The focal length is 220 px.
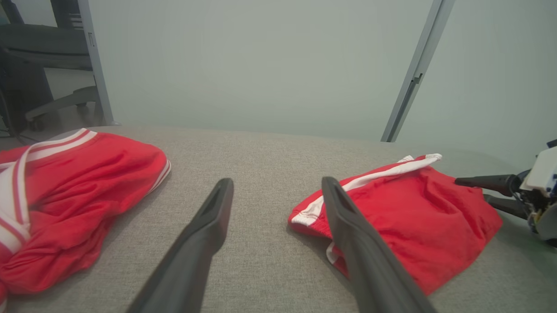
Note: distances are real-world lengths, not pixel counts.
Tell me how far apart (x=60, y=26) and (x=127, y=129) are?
4.377 feet

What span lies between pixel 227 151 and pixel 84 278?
0.788 feet

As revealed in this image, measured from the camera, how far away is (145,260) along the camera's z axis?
0.622 ft

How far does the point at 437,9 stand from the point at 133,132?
0.884 m

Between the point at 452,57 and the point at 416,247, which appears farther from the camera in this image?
the point at 452,57

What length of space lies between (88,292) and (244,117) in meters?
0.652

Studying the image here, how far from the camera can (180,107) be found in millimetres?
732

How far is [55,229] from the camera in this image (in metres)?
0.160

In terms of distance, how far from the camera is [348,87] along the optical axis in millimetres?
751

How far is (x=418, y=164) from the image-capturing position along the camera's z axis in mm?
339

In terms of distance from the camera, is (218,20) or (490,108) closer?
(218,20)

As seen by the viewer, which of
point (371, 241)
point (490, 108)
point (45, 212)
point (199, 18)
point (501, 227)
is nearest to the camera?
point (371, 241)

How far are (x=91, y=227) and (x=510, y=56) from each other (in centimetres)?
118.4

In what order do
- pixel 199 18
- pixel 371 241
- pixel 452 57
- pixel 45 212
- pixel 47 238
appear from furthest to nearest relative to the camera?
1. pixel 452 57
2. pixel 199 18
3. pixel 45 212
4. pixel 47 238
5. pixel 371 241

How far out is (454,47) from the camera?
2.347 ft

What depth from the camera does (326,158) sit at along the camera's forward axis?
389mm

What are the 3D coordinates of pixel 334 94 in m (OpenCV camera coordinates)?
(0.188, -0.208, 0.759)

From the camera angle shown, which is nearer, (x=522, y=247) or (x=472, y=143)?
(x=522, y=247)

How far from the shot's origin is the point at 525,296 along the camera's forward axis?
199mm

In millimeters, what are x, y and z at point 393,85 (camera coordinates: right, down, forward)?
(392, -242, 761)

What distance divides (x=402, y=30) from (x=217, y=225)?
2.719 ft

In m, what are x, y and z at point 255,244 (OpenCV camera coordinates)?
(-0.022, 0.087, 0.216)

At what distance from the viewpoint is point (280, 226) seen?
0.239 metres
